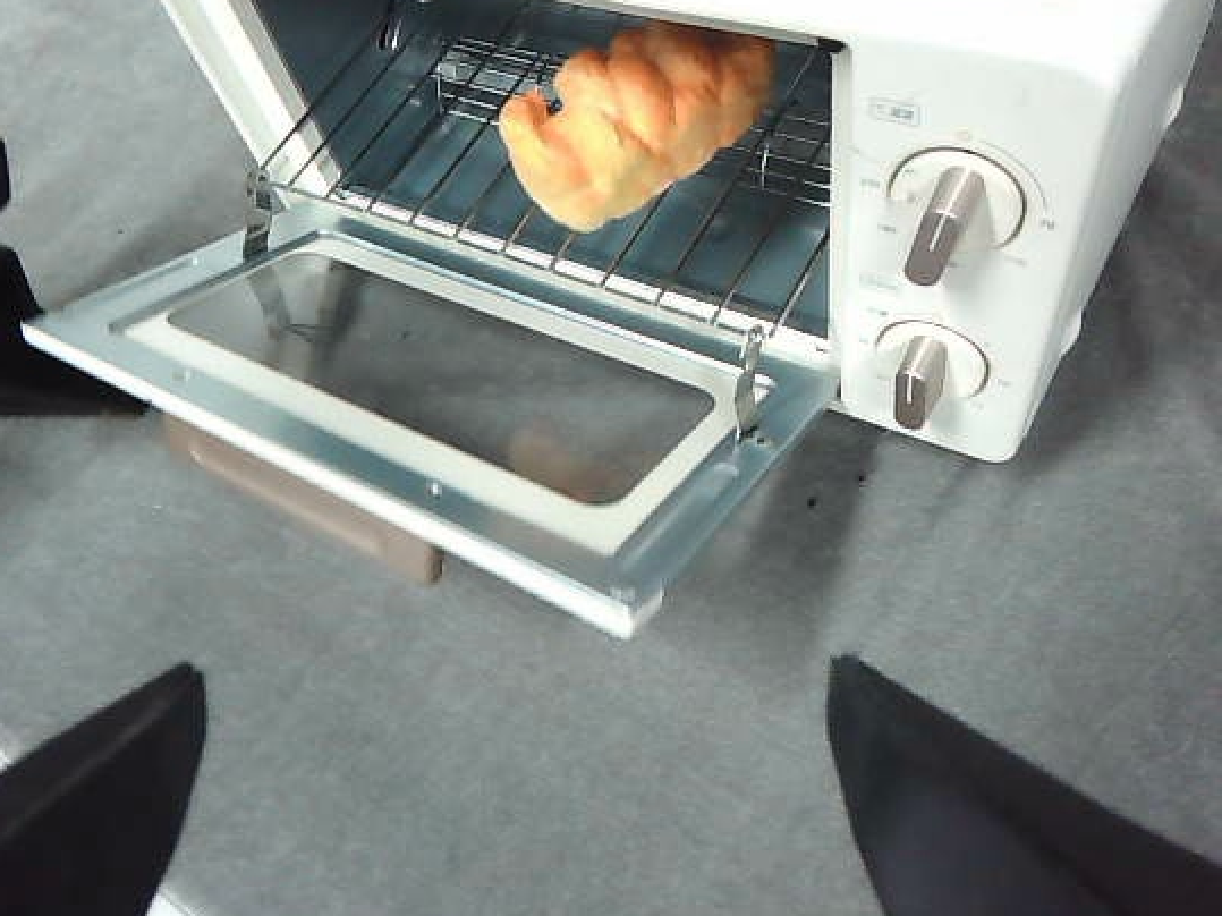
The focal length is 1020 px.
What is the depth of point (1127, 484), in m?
0.39
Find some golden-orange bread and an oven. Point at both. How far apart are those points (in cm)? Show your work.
Golden-orange bread: pixel (656, 105), depth ≈ 36.3 cm
Oven: pixel (538, 395), depth ≈ 47.7 cm
Gap in the image plane ≈ 10.5 cm
Depth gap = 47.7 - 36.3 = 11.4 cm
Distance = √(gap in the image plane² + depth gap²) = √(10.5² + 11.4²) = 15.5 cm
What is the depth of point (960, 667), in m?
0.37
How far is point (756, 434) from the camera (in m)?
0.38
